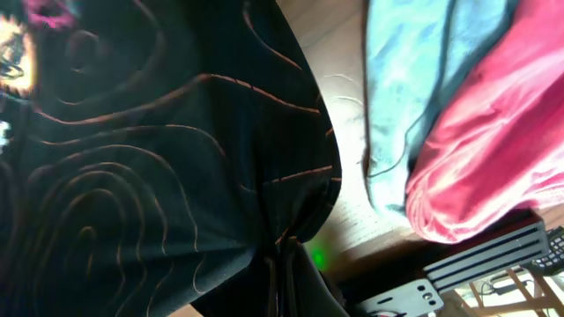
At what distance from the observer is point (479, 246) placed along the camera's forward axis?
0.810 ft

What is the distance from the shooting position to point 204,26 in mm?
146

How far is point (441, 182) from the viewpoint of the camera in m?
0.208

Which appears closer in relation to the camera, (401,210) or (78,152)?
(78,152)

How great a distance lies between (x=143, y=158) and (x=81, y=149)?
0.038m

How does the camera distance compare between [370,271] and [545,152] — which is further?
[370,271]

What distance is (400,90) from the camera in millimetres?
167

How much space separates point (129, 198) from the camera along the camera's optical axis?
203mm

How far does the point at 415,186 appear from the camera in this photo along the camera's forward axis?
0.197 meters

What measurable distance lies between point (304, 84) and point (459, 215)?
0.162 meters

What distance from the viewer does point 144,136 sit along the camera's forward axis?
0.592 ft

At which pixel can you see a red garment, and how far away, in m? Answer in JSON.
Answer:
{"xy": [493, 132], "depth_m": 0.173}

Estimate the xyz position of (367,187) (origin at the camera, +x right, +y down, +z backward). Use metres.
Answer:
(0.066, 0.023, -0.214)

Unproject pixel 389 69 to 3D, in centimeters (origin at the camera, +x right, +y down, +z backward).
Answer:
(6.1, -4.9, -15.9)

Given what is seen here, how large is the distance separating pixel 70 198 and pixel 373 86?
0.219 metres

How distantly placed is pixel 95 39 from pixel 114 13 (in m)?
0.018

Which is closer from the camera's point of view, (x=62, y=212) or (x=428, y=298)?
(x=62, y=212)

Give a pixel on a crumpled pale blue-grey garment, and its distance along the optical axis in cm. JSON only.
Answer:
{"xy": [414, 97], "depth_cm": 17.1}

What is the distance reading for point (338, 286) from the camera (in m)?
0.301
